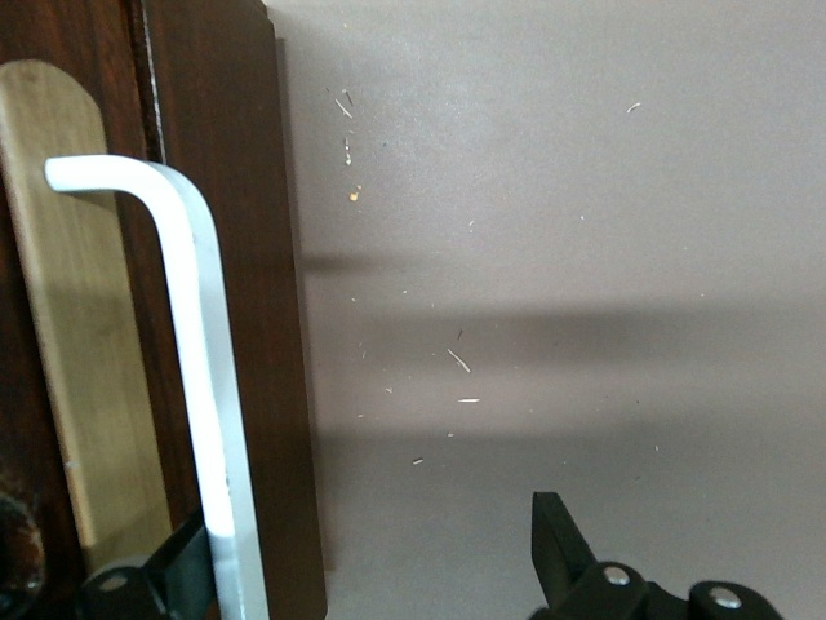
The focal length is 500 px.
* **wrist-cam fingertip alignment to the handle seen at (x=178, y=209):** 1.7 inches to the left, then 3.6 inches up
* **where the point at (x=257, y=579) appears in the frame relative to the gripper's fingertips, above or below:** below
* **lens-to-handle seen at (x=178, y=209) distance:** 4.4 inches
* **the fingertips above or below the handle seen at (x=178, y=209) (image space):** below
